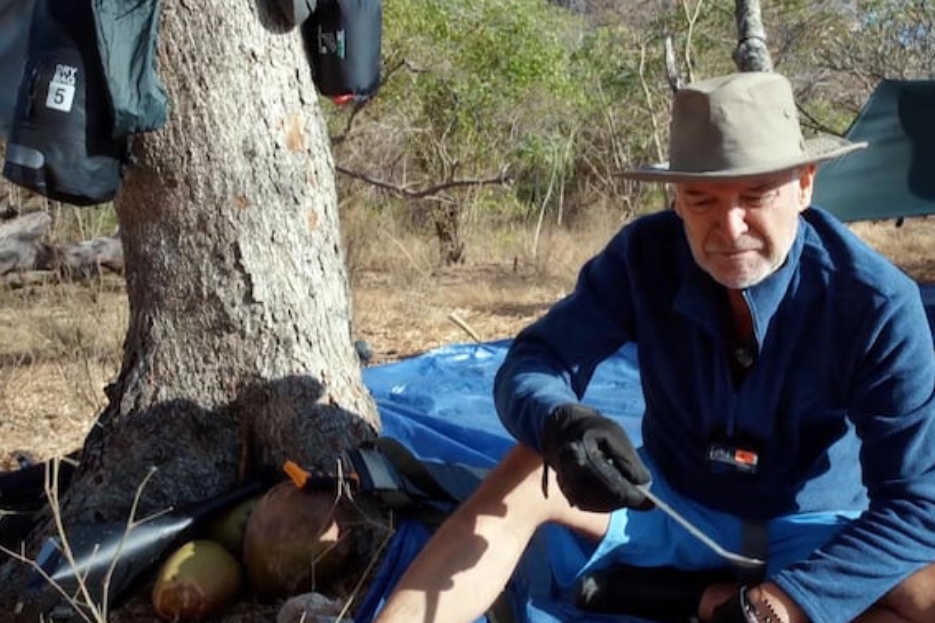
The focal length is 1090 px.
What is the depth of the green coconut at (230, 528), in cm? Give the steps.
Edge pixels: (258, 494), (238, 554)
Physical span: about 15.6 cm
Apparent span = sqrt((258 - 238)^2 + (554 - 494)^2) = 63 px
Distance from the camera = focal length * physical span / apparent span = 1090 * 15.6 / 63 = 269.9 cm
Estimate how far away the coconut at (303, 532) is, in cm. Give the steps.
Edge pixels: (285, 481), (285, 596)
Physical span: about 26.4 cm
Apparent span = 596 - 481 = 115 px
Distance from the camera = focal length * physical span / apparent span = 1090 * 26.4 / 115 = 250.2 cm
